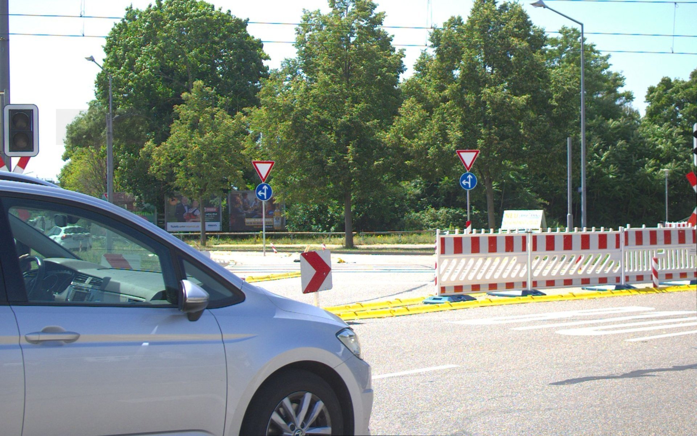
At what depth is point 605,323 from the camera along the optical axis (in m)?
15.7

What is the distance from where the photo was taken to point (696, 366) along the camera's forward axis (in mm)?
11623

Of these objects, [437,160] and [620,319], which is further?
[437,160]

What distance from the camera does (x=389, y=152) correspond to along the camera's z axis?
198ft

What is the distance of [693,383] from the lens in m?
10.5

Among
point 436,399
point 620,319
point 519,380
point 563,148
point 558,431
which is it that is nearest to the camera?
point 558,431

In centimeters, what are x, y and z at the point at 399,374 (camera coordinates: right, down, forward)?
(47, 139, 1085)

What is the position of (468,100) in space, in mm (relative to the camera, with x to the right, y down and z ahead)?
(5418, -4971, 55214)

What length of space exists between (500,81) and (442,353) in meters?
42.3

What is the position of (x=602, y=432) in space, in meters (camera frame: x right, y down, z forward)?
(1.68, 1.43, 8.15)

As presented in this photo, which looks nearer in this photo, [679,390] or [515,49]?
[679,390]

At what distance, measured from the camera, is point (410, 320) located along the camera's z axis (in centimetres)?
1579

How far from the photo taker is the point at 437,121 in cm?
5555

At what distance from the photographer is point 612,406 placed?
30.3ft

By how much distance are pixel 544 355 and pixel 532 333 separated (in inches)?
79.1

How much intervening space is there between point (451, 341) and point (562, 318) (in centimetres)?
322

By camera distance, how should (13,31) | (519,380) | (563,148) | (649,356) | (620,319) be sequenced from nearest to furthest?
(519,380) < (649,356) < (620,319) < (13,31) < (563,148)

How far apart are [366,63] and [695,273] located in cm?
4088

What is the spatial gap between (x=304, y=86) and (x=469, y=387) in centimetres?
4957

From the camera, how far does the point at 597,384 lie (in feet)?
33.8

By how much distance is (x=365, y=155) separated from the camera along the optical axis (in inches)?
2280

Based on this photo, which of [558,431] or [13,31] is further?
[13,31]

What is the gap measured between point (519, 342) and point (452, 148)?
40991mm
